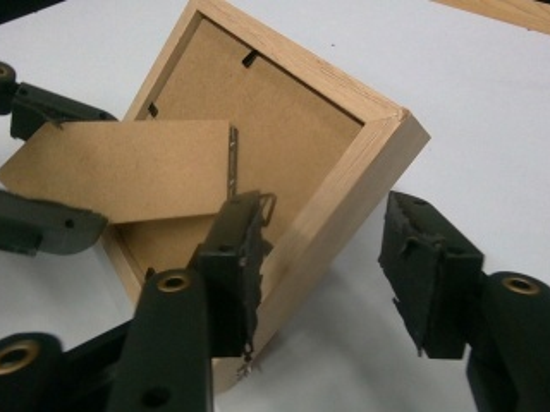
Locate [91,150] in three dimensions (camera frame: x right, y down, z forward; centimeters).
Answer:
(-6.8, -2.1, 14.0)

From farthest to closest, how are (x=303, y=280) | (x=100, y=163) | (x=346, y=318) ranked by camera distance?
(x=346, y=318)
(x=100, y=163)
(x=303, y=280)

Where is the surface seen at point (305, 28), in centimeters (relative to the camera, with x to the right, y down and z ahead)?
(2.6, -15.4, 32.2)

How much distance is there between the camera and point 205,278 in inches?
2.80

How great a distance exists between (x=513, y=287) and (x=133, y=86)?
294 mm

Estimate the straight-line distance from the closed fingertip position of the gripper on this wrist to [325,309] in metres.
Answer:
0.07

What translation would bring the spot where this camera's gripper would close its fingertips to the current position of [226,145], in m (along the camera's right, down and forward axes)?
(-0.029, -0.027, 0.018)

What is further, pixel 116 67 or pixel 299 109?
pixel 116 67

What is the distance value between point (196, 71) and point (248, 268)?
11.4 cm

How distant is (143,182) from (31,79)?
0.25 meters

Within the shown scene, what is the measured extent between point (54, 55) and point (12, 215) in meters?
0.28

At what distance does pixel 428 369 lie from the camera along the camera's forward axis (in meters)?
0.14

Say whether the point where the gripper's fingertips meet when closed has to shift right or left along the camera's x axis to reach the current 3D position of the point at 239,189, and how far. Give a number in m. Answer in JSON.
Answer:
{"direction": "left", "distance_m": 0.024}

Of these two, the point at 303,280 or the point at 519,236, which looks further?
the point at 519,236

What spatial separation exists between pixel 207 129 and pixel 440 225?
85mm

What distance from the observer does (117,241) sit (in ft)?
0.56

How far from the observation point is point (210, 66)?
15.6 centimetres

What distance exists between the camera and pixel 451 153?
21.4 centimetres

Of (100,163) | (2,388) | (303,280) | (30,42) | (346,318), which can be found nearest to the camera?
(2,388)

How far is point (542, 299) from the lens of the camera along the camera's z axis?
61mm

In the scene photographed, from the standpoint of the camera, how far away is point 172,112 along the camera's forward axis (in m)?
0.16

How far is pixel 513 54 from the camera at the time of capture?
0.881ft

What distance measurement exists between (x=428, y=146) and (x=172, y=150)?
0.15m

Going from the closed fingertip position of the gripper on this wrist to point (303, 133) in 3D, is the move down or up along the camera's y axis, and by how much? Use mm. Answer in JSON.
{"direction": "up", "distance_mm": 29}

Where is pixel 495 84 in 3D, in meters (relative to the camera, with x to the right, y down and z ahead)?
(0.151, -0.083, 0.249)

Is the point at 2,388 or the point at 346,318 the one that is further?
the point at 346,318

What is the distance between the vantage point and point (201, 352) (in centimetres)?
5.2
